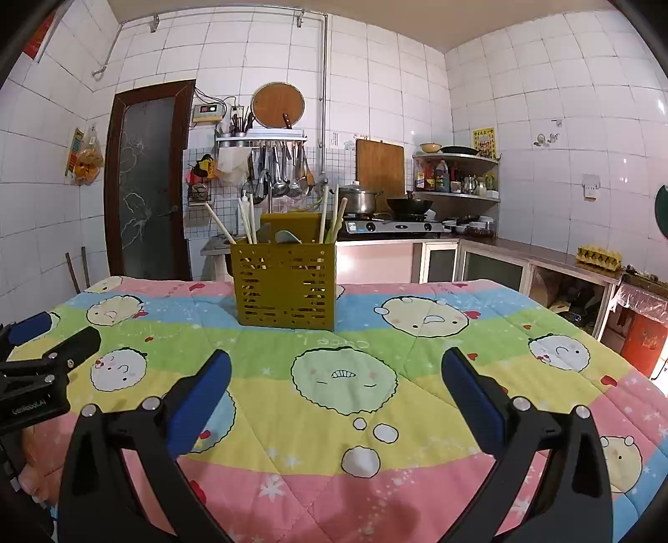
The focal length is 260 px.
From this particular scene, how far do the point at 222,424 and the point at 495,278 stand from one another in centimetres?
155.7

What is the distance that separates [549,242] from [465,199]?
2.845ft

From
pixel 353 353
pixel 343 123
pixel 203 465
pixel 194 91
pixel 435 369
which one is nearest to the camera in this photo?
pixel 203 465

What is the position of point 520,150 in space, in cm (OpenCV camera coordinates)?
(143.4, -95.4, 142.7)

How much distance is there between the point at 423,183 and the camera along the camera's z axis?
1.937 m

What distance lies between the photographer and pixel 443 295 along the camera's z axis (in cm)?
46.8

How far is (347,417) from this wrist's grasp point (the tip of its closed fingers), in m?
0.116

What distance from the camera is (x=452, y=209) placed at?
2107 mm

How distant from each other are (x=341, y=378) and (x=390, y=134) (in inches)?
80.18

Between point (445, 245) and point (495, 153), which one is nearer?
point (445, 245)

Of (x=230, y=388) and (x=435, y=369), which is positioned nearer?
(x=230, y=388)

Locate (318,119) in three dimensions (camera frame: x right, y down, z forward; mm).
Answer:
(-113, -1090, 1582)

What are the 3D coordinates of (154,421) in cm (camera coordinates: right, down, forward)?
(-5.4, 4.4, 5.3)

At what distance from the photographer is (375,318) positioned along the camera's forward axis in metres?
0.395

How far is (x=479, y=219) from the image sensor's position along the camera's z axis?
182.5 cm

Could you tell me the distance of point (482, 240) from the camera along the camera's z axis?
153.1 cm

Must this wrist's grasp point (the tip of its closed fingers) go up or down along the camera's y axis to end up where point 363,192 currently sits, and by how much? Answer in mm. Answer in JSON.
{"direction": "up", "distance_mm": 497}

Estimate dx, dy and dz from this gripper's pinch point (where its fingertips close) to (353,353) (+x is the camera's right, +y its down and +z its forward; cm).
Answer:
(2.2, 5.9, 17.4)

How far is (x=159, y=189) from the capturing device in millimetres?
1326

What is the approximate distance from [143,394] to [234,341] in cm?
14.9

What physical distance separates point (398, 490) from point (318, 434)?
0.269ft

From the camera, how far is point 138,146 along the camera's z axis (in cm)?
118.4

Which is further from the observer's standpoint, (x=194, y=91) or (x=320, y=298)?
(x=194, y=91)

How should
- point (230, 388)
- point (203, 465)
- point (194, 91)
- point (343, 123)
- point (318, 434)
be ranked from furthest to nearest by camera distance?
point (343, 123) → point (194, 91) → point (230, 388) → point (318, 434) → point (203, 465)

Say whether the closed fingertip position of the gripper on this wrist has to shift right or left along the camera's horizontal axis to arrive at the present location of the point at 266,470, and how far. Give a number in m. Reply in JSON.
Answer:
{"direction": "left", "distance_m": 0.051}

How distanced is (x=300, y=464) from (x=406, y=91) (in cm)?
246.0

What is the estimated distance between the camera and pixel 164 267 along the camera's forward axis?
57.63 inches
